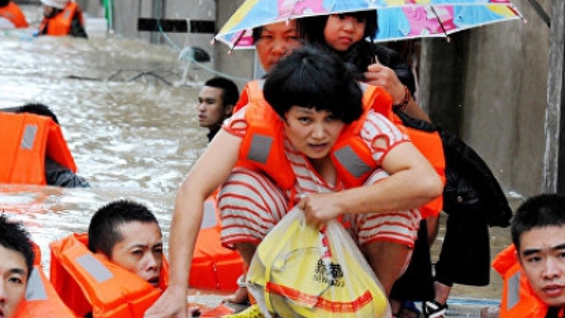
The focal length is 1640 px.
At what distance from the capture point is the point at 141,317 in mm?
7000

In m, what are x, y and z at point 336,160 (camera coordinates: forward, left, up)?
(5.97, -0.20, 0.00)

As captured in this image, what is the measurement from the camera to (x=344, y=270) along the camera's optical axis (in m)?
5.87

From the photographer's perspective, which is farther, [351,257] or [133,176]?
[133,176]

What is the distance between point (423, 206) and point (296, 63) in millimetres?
760

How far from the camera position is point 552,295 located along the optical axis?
5880mm

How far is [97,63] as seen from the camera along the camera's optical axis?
74.9ft

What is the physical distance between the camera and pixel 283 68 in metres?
5.82

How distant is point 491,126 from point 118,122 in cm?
497

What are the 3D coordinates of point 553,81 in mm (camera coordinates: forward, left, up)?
(10414, -1732, 497)

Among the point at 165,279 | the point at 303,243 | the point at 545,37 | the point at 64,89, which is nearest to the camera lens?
the point at 303,243

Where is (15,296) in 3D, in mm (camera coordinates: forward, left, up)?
(6224, 1008, -521)

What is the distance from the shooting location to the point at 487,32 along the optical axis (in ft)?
41.1

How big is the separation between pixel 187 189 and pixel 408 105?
46.4 inches

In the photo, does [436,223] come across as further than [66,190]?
No

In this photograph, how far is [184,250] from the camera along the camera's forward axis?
5.86 m

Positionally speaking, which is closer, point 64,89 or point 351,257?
point 351,257

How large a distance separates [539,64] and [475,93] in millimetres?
1585

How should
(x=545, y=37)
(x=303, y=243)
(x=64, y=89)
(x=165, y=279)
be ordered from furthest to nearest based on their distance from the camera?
(x=64, y=89), (x=545, y=37), (x=165, y=279), (x=303, y=243)

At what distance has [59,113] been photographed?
54.3 ft

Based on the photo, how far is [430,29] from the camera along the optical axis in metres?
7.62

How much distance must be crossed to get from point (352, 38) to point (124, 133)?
896cm

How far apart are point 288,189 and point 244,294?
0.77 metres
